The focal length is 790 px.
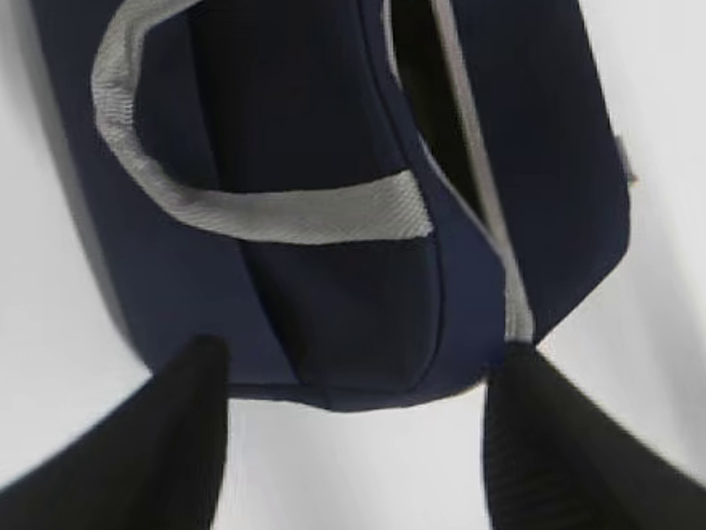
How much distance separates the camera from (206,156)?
0.903 ft

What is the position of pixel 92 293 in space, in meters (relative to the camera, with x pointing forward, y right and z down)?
(0.395, -0.130, 0.014)

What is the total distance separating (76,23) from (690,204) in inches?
20.93

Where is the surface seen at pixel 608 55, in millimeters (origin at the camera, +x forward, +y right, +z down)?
(630, 207, -169)

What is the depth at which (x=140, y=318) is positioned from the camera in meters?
0.371

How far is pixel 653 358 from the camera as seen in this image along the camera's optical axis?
0.622 m

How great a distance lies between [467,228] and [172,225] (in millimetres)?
141

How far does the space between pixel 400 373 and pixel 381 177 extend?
0.225ft

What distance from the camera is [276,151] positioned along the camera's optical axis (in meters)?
0.254

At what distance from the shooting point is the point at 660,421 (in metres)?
0.618

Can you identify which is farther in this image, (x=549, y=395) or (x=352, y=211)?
(x=352, y=211)

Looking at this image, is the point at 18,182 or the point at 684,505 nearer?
the point at 684,505

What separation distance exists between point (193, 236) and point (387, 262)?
3.99 inches

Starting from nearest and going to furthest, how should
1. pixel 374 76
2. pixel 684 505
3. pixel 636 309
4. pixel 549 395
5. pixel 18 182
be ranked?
pixel 684 505, pixel 549 395, pixel 374 76, pixel 18 182, pixel 636 309

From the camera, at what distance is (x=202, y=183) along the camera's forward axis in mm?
281

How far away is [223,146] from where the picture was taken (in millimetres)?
272

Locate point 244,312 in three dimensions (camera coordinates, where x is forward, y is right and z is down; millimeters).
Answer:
(308, -42, 18)

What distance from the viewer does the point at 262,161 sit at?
26.0 centimetres

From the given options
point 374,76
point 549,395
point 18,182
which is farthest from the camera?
point 18,182

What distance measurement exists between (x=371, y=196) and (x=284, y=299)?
77 millimetres

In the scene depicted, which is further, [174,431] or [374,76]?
[374,76]

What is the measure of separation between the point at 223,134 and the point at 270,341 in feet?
0.272

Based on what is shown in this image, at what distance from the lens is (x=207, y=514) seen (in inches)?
4.27
